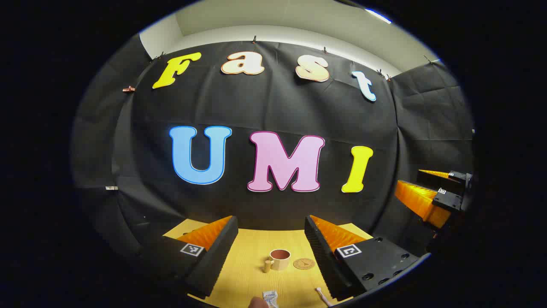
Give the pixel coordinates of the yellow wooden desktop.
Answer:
(248, 273)

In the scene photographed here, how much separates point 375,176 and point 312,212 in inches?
18.19

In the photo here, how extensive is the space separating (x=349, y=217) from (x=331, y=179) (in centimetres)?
37.3

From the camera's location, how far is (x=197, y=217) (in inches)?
25.80

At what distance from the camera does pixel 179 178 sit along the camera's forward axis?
1.949ft

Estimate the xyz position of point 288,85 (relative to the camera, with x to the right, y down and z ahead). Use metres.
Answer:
(0.080, -0.408, 0.595)

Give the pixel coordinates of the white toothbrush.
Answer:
(322, 295)

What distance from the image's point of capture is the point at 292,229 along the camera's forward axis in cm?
70.4

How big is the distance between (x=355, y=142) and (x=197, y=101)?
0.86m

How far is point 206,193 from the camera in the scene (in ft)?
2.07

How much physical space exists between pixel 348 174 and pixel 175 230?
1.03 metres

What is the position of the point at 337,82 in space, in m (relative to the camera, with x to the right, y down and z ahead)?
(0.371, -0.490, 0.609)

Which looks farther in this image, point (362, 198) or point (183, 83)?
point (362, 198)

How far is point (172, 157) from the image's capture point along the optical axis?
56.9cm

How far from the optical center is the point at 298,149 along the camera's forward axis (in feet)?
2.03

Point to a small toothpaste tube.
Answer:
(270,297)

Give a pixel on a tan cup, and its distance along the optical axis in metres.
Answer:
(280,259), 0.388 metres

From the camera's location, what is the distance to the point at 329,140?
0.63 metres

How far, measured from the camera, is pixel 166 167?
1.870 feet

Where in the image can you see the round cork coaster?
(304, 263)
